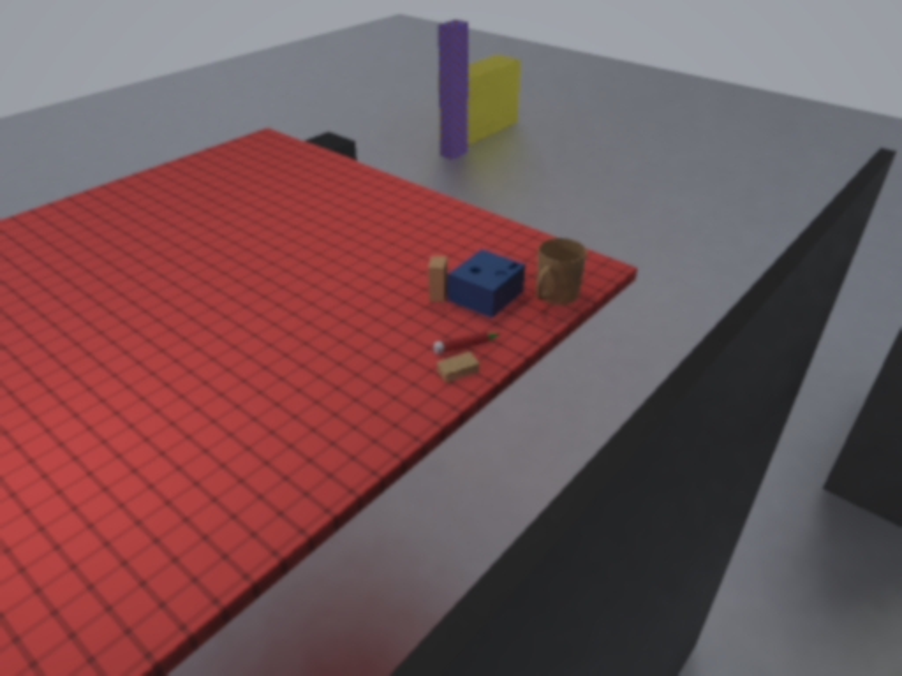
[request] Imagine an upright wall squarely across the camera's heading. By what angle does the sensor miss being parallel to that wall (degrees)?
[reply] 37 deg
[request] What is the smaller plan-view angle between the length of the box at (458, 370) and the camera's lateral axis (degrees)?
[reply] 26 deg
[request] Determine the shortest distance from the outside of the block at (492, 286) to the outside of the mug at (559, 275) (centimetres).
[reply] 1.9 centimeters
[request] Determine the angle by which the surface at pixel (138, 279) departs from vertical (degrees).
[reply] 90 deg
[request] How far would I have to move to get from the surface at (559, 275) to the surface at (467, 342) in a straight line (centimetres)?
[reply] 19.3 centimeters
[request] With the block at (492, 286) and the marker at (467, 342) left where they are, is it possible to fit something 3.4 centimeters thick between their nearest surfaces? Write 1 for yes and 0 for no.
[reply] 1
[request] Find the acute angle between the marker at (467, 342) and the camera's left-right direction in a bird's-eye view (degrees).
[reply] 20 deg
